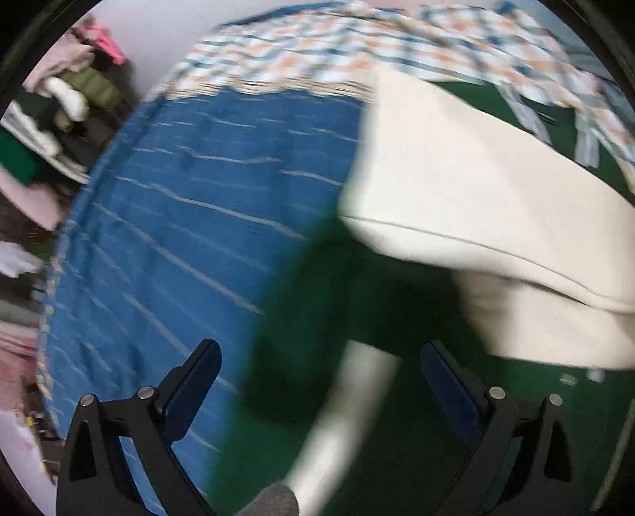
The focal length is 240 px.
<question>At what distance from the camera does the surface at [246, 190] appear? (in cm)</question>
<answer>21</answer>
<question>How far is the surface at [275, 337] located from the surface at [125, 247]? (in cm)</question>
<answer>24</answer>
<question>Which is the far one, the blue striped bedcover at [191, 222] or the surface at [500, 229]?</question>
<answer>blue striped bedcover at [191, 222]</answer>
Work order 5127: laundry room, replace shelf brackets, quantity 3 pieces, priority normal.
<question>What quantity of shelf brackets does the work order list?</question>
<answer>The work order lists 3 pieces.</answer>
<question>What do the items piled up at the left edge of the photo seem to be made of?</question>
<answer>Fabric</answer>
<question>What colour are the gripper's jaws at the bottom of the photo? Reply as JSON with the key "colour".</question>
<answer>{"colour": "black"}</answer>
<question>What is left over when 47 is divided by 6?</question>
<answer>Five</answer>
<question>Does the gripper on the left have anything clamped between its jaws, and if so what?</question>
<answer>Nothing that can be seen</answer>
